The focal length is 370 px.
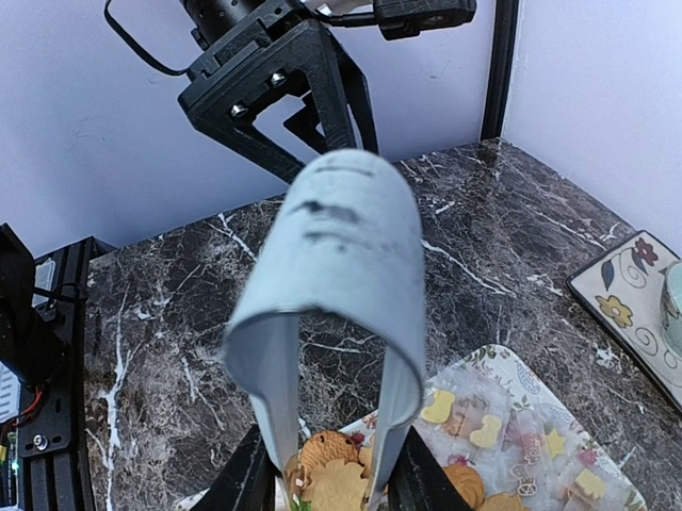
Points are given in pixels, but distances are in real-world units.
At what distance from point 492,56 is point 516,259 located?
41.2cm

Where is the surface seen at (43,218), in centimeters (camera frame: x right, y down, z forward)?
(-40.2, -5.3, 39.8)

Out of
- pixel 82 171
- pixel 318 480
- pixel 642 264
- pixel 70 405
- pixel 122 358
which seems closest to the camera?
pixel 318 480

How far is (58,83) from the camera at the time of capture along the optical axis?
0.311 m

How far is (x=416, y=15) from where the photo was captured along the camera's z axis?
0.154m

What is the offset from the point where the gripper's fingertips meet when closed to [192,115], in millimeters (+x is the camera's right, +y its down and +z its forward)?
(-59, -111, 45)

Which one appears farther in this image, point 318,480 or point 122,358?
point 122,358

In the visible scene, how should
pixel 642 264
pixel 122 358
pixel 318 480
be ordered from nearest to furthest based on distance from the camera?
pixel 318 480 → pixel 122 358 → pixel 642 264

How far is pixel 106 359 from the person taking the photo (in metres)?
0.301

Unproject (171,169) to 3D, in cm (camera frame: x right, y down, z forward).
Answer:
(-21.3, -11.5, 44.5)

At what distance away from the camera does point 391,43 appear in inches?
18.43

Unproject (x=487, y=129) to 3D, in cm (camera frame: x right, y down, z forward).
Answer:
(30.4, -24.8, 63.8)

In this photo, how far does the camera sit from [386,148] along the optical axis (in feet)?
1.904

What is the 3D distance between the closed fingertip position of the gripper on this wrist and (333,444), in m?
0.152

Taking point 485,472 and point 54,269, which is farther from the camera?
point 54,269

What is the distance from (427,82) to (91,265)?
1.871 feet

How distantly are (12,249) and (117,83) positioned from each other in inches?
9.36

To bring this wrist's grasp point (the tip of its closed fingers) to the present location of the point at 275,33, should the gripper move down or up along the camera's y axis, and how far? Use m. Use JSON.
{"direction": "up", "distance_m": 0.151}

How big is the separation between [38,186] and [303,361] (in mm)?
413

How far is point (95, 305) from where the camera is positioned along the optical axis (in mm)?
353

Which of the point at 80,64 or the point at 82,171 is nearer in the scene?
the point at 80,64

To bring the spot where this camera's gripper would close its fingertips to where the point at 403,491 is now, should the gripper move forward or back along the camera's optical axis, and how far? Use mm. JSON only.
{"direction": "back", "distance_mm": 22}

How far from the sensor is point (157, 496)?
0.210 m

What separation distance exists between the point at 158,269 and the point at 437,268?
31.2 cm

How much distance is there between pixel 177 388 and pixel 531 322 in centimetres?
33.0

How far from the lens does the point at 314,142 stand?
0.804ft

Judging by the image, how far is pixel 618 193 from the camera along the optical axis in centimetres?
44.1
